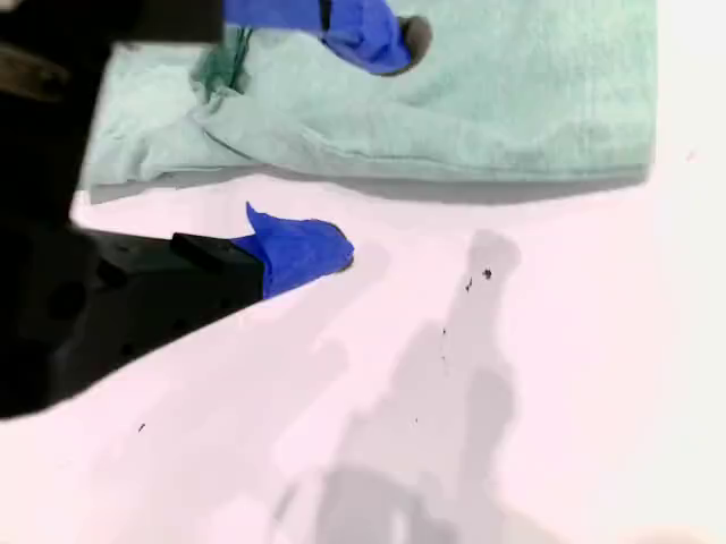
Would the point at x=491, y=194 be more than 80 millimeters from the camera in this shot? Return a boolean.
True
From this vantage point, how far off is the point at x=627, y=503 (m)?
Close to 0.113 meters.
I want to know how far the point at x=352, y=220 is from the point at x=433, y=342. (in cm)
Looks like 5.9 centimeters.
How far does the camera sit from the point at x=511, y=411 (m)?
Approximately 0.132 meters.
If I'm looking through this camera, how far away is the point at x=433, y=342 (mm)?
Approximately 148 millimeters.
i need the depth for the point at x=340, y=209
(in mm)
About 180 millimeters from the camera.
